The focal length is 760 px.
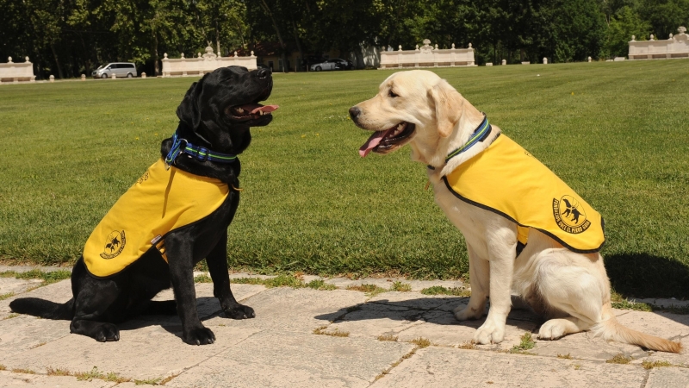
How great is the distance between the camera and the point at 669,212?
7.38m

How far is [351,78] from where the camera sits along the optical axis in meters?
40.2

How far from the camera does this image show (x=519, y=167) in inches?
183

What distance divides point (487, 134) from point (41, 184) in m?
8.06

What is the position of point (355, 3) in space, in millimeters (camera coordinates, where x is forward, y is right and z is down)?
(74688, 1061, -18713)

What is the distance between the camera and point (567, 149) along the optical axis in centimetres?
1149

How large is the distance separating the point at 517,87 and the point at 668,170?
50.7ft

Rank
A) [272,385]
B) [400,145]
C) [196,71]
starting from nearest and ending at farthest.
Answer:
[272,385], [400,145], [196,71]

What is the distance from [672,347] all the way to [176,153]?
3164mm

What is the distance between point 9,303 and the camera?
587 cm

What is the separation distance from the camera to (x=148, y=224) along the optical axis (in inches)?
195

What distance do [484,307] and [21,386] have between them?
2.85m

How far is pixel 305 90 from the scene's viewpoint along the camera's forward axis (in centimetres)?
2808

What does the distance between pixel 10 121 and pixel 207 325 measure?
16646mm

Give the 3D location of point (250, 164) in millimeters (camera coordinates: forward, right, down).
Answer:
(11914, -1482, -467)

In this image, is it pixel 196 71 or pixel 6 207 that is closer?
pixel 6 207

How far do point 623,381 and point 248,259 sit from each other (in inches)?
144

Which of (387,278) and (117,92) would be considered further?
(117,92)

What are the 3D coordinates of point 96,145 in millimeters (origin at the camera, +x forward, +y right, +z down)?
(14844, -4866, -953)

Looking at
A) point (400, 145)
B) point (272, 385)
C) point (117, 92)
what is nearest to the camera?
point (272, 385)

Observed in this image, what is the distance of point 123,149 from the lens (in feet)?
46.1

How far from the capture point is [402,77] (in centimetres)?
465
